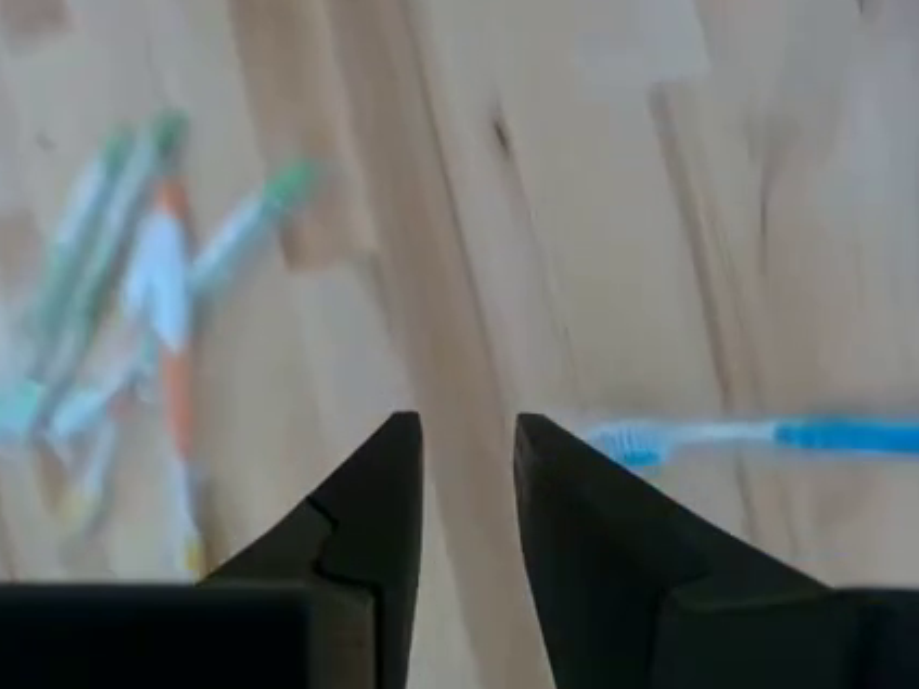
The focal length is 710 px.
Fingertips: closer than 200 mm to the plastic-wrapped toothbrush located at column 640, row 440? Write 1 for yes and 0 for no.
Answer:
1
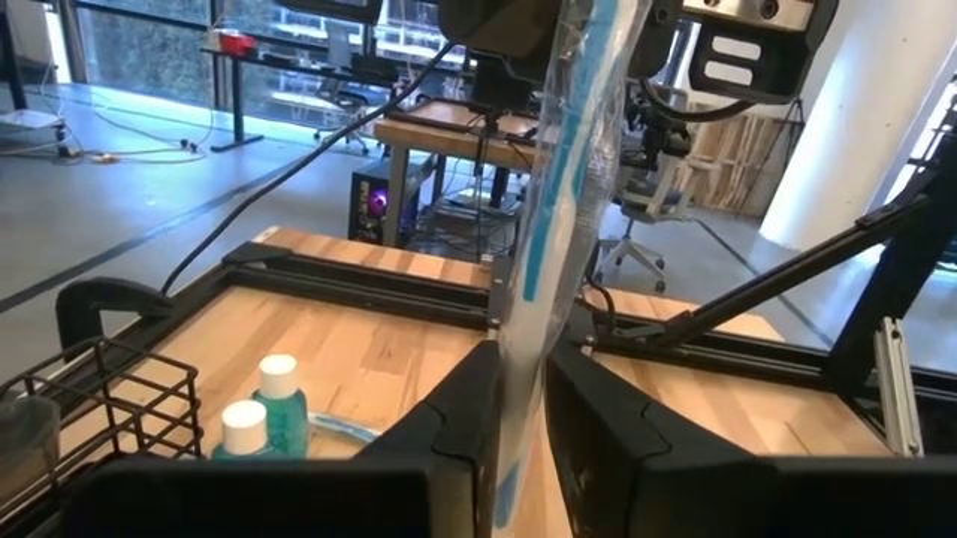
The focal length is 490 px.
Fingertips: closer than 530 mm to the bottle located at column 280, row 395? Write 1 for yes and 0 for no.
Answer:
1
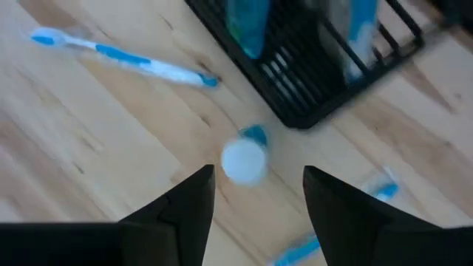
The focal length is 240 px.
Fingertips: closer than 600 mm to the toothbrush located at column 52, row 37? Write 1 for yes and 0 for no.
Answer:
1
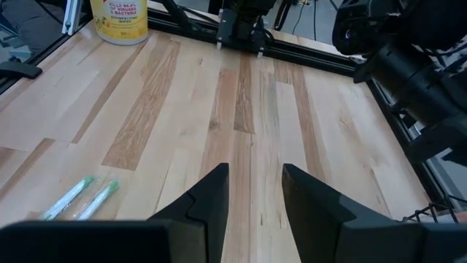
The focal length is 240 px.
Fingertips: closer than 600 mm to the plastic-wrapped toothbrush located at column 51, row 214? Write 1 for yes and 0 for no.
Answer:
1
